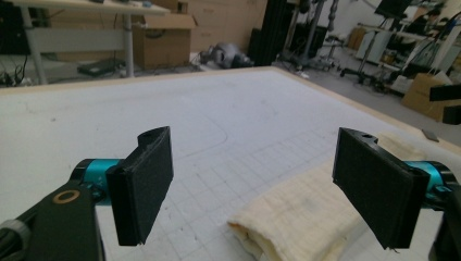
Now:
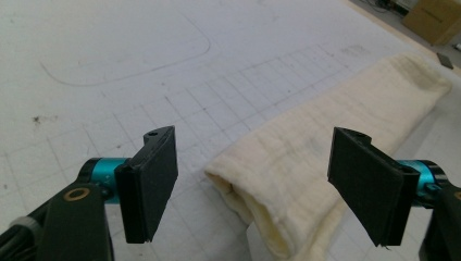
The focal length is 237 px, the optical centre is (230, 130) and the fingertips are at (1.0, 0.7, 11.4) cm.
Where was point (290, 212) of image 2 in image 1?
[292, 251]
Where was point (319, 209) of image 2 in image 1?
[314, 249]
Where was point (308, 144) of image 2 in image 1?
[304, 203]
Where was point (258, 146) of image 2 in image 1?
[264, 203]
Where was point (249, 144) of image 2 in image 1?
[258, 202]
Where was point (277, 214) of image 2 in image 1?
[279, 246]
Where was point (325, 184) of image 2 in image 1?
[319, 231]
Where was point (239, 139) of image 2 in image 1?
[251, 200]
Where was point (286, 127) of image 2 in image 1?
[286, 191]
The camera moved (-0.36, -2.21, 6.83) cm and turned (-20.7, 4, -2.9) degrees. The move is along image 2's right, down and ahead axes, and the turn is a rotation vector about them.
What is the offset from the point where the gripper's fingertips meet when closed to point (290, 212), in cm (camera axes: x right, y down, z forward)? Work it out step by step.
Match in image 1: (292, 251)
Lens distortion: small
With the camera's turn undone = (292, 251) rotated by (20.7, -4, 2.9) degrees = (266, 158)
Parallax in y = 158 − 212 = -54 px
Pixels from centre = 158 − 130 = 28 px
Depth = (focal length × move down − pixels from centre × move ahead) / parallax = (237 × (-2.21) − 28 × 6.83) / (-54) = (-523.77 − 191.24) / (-54) = -715.01 / (-54) = 13.2 cm
Right of the camera = (x − centre x) × depth / focal length = (290 − 230) × 13.2 / 237 = 3.3 cm
Down from the camera = (y − centre y) × depth / focal length = (212 − 130) × 13.2 / 237 = 4.6 cm
Offset = (right, down, depth) − fingertips = (3.3, 4.6, 13.2) − (1.0, 0.7, 11.4) = (2.3, 3.9, 1.8) cm
Would the fingertips close on that exact spot? no
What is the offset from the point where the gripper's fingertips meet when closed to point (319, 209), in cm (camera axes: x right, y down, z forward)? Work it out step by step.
Match in image 1: (314, 249)
Lens distortion: small
With the camera's turn undone = (314, 249) rotated by (20.7, -4, 2.9) degrees = (285, 157)
Parallax in y = 157 − 209 = -52 px
Pixels from centre = 157 − 130 = 27 px
Depth = (focal length × move down − pixels from centre × move ahead) / parallax = (237 × (-2.21) − 27 × 6.83) / (-52) = (-523.77 − 184.41) / (-52) = -708.18 / (-52) = 13.6 cm
Right of the camera = (x − centre x) × depth / focal length = (319 − 230) × 13.6 / 237 = 5.1 cm
Down from the camera = (y − centre y) × depth / focal length = (209 − 130) × 13.6 / 237 = 4.5 cm
Offset = (right, down, depth) − fingertips = (5.1, 4.5, 13.6) − (1.0, 0.7, 11.4) = (4.1, 3.8, 2.2) cm
Would the fingertips close on that exact spot? no
